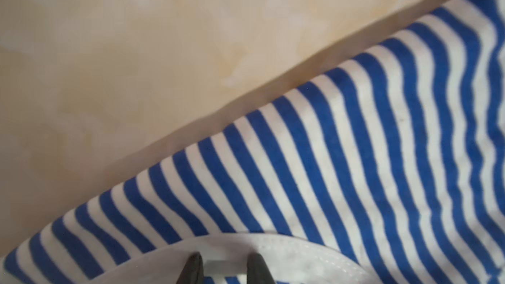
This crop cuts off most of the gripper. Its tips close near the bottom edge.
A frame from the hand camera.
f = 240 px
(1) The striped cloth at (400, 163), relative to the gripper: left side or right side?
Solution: right
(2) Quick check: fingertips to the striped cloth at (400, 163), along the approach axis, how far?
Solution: 10 millimeters
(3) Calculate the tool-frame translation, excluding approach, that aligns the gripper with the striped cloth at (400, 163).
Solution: right: 64 millimeters and up: 41 millimeters
